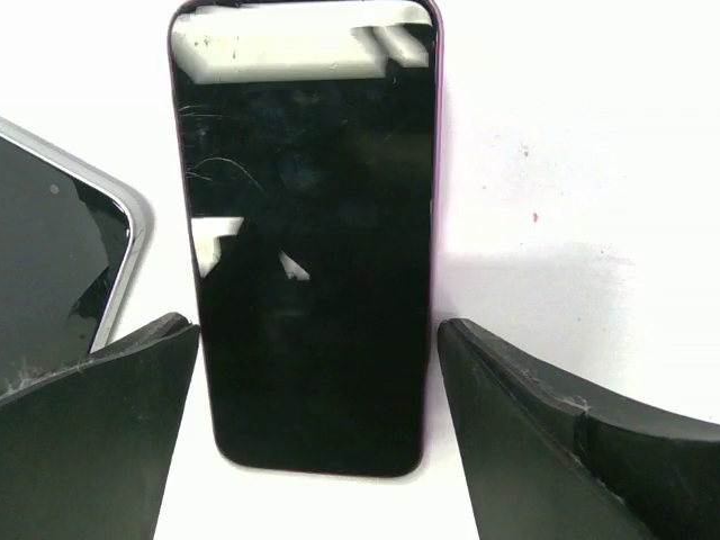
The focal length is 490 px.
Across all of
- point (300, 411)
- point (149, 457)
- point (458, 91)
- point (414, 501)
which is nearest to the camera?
point (149, 457)

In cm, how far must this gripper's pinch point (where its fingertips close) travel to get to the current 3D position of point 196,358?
4.4

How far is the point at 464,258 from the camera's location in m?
0.14

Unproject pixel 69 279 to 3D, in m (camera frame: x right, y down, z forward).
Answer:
(-0.094, 0.003, 0.150)

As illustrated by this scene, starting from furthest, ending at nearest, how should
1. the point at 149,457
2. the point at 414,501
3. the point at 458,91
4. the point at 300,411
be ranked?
the point at 414,501, the point at 300,411, the point at 458,91, the point at 149,457

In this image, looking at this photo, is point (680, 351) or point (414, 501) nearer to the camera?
point (680, 351)

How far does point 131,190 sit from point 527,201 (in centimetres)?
11.8

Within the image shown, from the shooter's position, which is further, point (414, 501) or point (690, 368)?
point (414, 501)

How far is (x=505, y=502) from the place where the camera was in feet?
0.34

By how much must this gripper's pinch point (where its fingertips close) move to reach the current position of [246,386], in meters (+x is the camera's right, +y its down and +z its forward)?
(-0.022, 0.019, 0.002)

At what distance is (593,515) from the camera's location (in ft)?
0.23

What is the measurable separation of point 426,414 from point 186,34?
0.13 metres

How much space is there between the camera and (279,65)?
12.4 centimetres

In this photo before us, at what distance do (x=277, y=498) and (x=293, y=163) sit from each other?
0.12 m

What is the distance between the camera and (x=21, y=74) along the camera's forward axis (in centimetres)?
13.7

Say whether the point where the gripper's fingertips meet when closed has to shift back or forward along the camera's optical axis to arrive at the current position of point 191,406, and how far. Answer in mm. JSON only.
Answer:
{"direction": "forward", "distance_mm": 19}

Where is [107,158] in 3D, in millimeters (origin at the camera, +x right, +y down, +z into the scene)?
(-77, -34, 142)

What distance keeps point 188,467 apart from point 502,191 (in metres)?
0.14

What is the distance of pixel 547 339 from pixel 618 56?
0.260 feet

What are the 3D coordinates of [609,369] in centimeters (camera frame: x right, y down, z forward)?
(7.5, 3.0, 15.2)

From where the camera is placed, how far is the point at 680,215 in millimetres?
137

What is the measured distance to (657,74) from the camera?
12.7 cm

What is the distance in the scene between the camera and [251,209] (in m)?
0.14

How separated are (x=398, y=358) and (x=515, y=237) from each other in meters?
0.05

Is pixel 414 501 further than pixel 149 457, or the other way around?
pixel 414 501

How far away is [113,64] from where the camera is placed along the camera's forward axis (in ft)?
0.44

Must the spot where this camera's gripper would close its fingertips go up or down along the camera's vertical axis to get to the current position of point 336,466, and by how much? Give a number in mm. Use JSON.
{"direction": "down", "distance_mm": 47}
